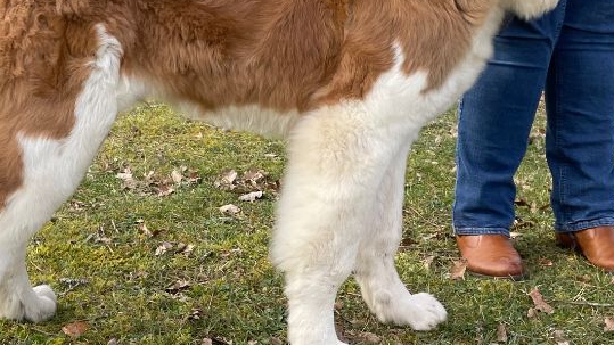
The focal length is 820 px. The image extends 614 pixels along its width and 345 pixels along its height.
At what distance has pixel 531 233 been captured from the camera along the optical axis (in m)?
4.54

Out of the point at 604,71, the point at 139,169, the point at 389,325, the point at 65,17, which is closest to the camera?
the point at 65,17

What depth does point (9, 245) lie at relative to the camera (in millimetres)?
2637

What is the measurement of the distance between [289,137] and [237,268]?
3.77 feet

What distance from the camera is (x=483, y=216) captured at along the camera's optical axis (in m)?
4.07

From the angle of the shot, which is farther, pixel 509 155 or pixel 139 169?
pixel 139 169

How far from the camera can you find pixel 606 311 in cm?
356

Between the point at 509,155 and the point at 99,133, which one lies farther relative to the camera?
the point at 509,155

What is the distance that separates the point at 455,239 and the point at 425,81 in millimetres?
1775

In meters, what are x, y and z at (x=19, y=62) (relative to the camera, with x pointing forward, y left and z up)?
(2.50, 0.89, 0.34)

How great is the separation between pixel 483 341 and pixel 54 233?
2.28 meters

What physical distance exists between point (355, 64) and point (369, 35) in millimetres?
108

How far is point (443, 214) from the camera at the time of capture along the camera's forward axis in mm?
4772

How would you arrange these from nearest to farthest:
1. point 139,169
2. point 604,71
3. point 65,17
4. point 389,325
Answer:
point 65,17 → point 389,325 → point 604,71 → point 139,169

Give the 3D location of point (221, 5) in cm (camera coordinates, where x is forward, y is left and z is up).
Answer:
(274, 29, 57)

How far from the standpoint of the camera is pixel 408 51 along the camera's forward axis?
2.78 m

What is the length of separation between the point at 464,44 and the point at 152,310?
67.3 inches

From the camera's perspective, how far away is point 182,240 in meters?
4.27

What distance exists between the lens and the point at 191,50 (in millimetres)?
2740

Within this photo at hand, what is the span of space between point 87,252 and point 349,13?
203 cm

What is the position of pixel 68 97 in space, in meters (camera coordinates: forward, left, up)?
(2.55, 0.75, 0.24)

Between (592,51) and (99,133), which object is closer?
(99,133)

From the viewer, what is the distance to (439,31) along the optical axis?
282 centimetres
